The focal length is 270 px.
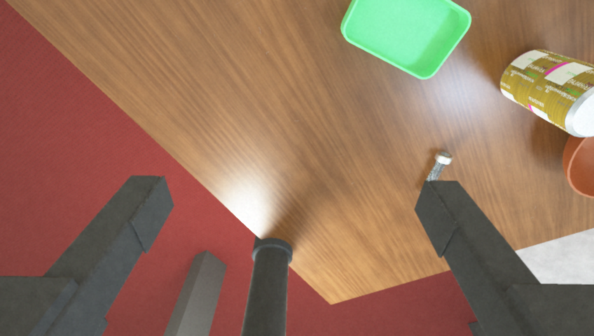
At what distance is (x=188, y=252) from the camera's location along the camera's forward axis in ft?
5.235

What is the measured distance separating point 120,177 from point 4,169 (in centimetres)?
54.1

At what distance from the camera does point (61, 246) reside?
158.6 centimetres

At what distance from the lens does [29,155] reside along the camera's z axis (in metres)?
1.207

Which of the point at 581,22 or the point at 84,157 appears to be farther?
the point at 84,157

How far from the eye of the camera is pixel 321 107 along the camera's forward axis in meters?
0.399

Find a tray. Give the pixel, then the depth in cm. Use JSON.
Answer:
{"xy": [407, 31], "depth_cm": 33.5}

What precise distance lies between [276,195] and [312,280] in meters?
0.292

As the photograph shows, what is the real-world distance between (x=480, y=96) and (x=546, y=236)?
394 millimetres

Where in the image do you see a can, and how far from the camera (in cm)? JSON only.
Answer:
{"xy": [553, 89], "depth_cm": 28.9}

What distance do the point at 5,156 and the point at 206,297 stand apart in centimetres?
114.8

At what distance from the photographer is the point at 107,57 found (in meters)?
0.363

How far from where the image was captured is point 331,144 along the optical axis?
1.430 ft

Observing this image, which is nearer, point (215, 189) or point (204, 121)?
point (204, 121)

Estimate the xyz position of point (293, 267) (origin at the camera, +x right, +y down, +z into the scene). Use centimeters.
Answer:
(-0.9, 23.7, 63.5)

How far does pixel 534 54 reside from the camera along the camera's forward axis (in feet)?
1.093

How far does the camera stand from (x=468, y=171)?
0.461m

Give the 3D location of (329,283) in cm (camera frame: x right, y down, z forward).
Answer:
(8.2, 29.2, 67.1)

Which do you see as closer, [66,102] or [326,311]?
[66,102]

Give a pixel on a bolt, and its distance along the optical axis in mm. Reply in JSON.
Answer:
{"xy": [439, 164], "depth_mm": 433}
